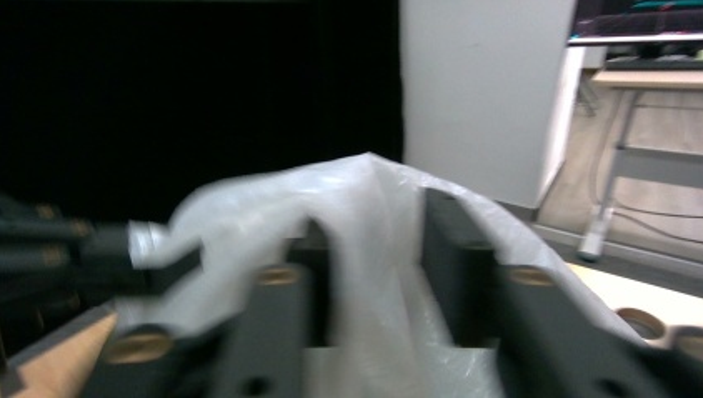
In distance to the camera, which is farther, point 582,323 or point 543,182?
point 543,182

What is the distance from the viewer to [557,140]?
1.919m

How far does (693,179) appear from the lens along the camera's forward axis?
145.8 cm

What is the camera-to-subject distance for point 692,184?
1.467 m

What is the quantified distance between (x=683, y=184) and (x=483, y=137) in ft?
2.662

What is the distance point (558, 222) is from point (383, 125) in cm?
99.7

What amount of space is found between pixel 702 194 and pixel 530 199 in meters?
1.008

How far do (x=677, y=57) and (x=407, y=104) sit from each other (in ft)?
3.613

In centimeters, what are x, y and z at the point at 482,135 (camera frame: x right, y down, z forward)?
(64.5, -31.2, 178.1)

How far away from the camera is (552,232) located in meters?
1.678

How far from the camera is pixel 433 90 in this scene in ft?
5.997

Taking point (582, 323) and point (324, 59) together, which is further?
point (324, 59)

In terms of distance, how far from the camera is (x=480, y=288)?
0.247 ft

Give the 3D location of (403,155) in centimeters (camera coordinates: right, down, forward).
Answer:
(30.1, -24.9, 207.7)

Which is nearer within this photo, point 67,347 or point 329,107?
point 67,347

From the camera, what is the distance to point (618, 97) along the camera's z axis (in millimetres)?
4017

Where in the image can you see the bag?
[373,205]

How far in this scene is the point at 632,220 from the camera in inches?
68.49
